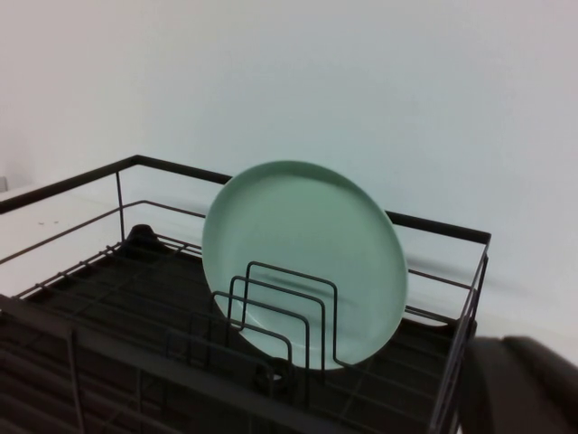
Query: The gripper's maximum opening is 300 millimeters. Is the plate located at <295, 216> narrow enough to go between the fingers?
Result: Yes.
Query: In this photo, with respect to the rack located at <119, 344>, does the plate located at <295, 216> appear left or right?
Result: Right.
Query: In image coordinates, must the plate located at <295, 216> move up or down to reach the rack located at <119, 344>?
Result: Down.
